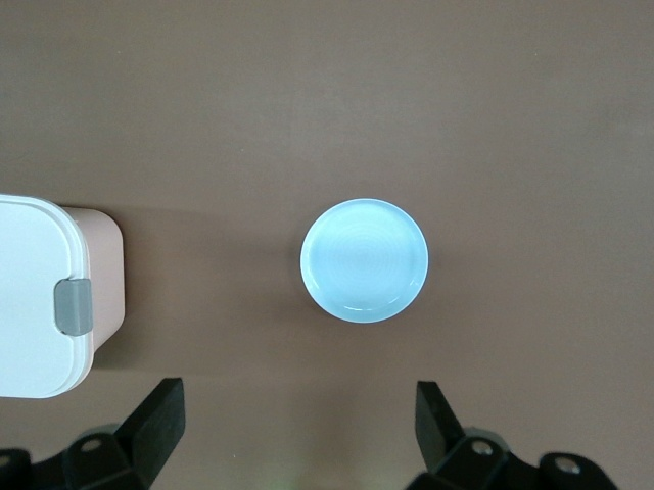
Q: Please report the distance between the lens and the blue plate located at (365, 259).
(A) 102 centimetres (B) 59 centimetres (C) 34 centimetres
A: (B)
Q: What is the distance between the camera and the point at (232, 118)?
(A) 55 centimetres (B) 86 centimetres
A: (A)
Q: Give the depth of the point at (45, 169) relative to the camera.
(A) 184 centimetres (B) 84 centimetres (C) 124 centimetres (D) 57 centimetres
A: (D)
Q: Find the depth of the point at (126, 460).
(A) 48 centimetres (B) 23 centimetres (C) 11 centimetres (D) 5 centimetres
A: (C)
